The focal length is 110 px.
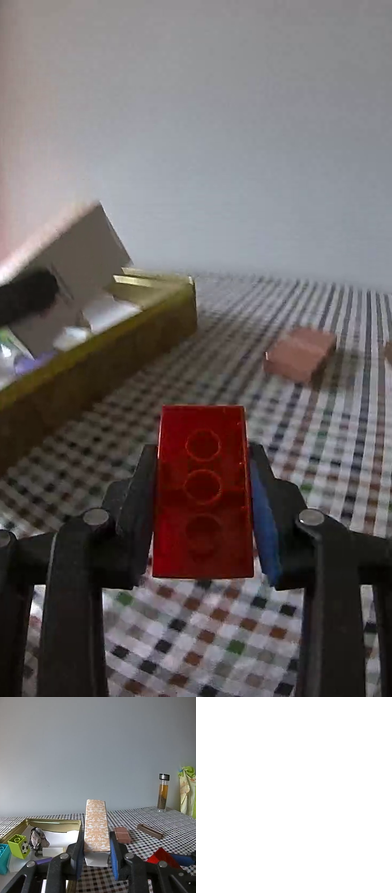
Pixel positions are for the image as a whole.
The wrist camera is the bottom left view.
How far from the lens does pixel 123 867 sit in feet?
0.219

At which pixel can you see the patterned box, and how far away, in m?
(97, 828), 0.110 m

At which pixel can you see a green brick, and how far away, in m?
(19, 846), 0.147 m

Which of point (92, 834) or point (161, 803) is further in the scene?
point (161, 803)

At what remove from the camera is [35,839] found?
19.7 cm

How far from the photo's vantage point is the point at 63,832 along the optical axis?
323 millimetres

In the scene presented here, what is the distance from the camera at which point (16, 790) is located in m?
0.441

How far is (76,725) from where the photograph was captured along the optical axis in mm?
459

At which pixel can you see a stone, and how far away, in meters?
[39,840], 0.200 meters

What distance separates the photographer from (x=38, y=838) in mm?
199

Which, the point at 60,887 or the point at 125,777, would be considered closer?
the point at 60,887

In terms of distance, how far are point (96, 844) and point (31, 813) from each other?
0.509m

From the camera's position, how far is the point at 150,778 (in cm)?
60.7

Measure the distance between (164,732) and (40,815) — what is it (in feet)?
3.010

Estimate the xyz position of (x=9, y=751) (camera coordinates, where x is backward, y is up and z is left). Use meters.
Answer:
(-0.397, 0.234, 0.436)

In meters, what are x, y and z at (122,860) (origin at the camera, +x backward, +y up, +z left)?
(-0.070, -0.048, -0.018)

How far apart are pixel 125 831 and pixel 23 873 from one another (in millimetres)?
314

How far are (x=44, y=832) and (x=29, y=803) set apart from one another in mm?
241

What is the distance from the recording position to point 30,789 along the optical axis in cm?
46.0

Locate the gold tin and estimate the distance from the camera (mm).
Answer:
(56, 821), 317 mm
